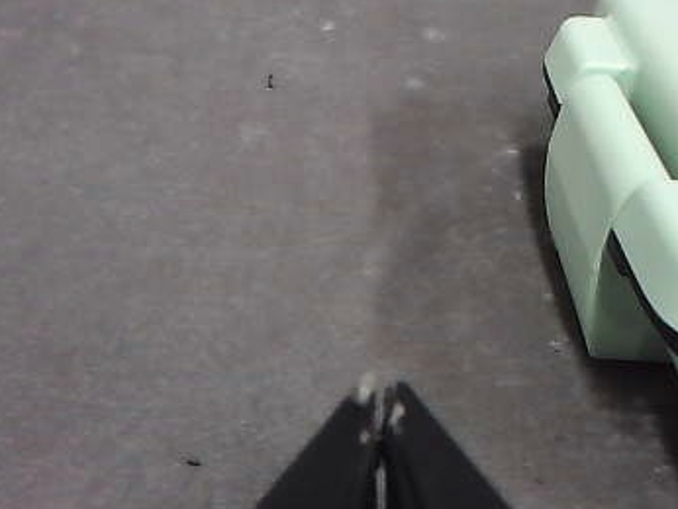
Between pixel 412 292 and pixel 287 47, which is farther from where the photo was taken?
pixel 287 47

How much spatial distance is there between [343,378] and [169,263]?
8.5 cm

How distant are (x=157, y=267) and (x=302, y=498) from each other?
247 millimetres

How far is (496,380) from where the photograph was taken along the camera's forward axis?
11.61 inches

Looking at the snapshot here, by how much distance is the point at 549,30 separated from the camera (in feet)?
1.78

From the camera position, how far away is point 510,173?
403 mm

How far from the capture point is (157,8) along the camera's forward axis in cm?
52.3

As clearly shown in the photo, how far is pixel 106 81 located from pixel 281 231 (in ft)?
0.49

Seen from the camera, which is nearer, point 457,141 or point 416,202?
point 416,202

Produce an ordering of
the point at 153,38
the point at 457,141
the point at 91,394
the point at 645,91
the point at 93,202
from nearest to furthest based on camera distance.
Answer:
the point at 91,394 → the point at 645,91 → the point at 93,202 → the point at 457,141 → the point at 153,38

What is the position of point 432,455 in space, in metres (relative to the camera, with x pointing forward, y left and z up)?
(0.099, -0.010, -0.022)

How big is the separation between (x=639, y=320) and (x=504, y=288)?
6.1 centimetres

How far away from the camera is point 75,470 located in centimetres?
25.6

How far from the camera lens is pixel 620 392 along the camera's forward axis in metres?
0.29

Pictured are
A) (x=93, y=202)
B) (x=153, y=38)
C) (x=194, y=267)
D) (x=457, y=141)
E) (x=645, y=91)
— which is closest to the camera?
(x=645, y=91)

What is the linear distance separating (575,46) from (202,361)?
186 millimetres

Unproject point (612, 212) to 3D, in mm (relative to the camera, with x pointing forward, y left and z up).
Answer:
(269, -84, 13)

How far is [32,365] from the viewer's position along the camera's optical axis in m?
0.29

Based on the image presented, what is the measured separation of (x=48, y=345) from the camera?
0.29m

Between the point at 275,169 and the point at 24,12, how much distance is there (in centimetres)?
21.0

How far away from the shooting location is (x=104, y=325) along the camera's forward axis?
30.3 cm

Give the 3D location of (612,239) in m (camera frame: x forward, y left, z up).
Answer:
(0.269, -0.083, 0.004)

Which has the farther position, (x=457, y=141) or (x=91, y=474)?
(x=457, y=141)
